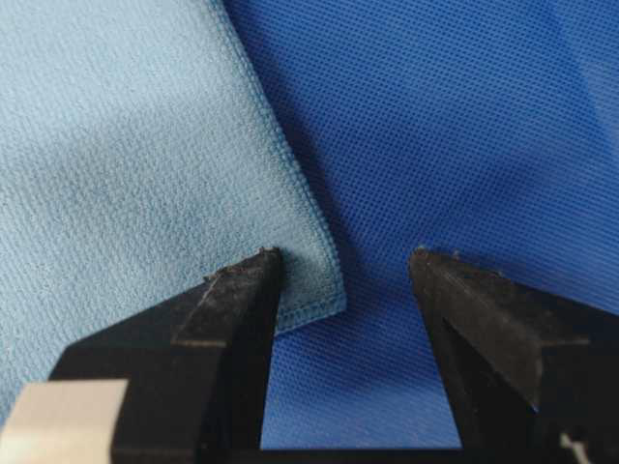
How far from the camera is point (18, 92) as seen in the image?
0.151 m

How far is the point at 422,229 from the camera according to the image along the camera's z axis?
16.1 cm

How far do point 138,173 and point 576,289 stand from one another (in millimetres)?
116

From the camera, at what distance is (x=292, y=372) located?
0.524ft

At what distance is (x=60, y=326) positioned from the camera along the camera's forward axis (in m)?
0.151

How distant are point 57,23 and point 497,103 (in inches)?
4.39

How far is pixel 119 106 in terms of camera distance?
0.152 meters

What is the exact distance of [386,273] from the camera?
0.160 meters

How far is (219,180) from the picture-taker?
0.499 feet

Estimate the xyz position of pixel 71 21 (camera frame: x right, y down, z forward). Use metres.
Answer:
(-0.057, -0.053, 0.152)

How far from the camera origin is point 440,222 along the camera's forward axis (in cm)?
16.1

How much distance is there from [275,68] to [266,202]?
0.036 meters

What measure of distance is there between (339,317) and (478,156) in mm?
55

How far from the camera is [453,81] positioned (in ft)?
0.532

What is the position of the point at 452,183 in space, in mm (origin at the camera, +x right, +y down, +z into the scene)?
(38, -15, 161)

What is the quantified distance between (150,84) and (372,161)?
0.058m

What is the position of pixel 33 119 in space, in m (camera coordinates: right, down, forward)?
(-0.066, -0.029, 0.151)

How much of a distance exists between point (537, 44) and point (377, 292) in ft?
0.250
